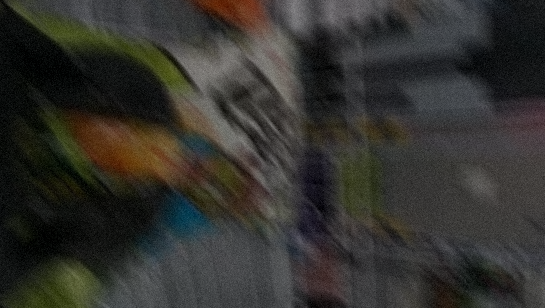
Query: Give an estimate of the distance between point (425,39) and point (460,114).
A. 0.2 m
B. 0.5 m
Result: B. 0.5 m
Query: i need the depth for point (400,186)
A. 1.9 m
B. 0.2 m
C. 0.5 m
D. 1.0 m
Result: A. 1.9 m
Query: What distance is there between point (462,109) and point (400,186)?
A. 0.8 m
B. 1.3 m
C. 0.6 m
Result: C. 0.6 m
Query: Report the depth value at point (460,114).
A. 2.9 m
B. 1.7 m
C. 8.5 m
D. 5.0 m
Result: B. 1.7 m
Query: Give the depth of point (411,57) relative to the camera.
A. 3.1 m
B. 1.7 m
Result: B. 1.7 m
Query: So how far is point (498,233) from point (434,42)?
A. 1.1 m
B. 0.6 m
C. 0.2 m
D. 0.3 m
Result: A. 1.1 m
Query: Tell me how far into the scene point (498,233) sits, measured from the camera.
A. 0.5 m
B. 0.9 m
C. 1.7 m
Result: C. 1.7 m
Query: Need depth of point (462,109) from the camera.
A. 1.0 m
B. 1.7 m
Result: B. 1.7 m
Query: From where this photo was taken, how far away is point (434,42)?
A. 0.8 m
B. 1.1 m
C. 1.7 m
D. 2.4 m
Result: C. 1.7 m
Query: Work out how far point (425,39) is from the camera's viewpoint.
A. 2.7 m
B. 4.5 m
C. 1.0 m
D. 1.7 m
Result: D. 1.7 m
